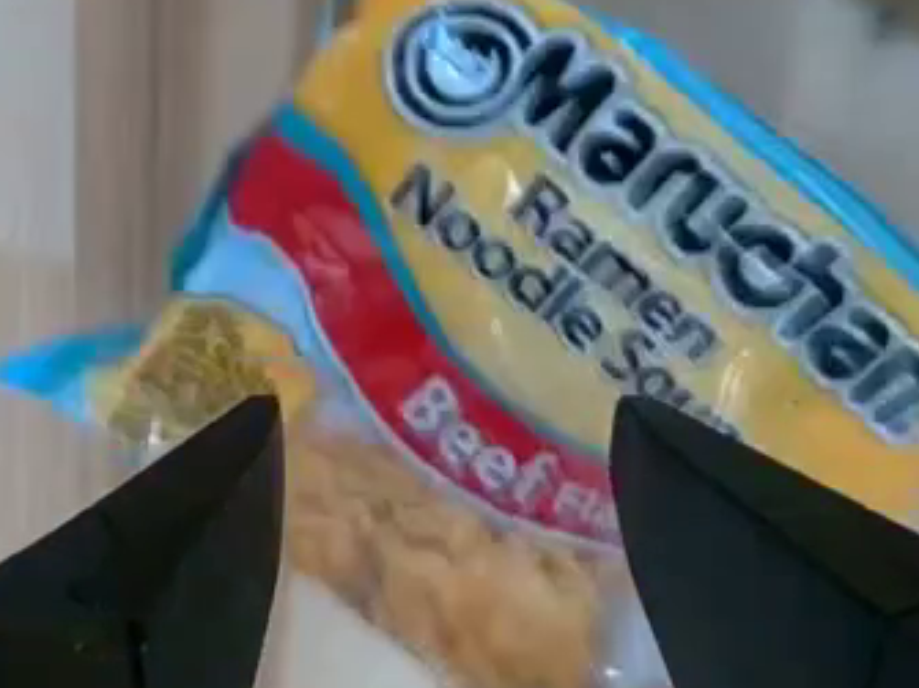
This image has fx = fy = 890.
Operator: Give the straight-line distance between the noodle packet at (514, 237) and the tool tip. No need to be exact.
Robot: It's 3 cm.
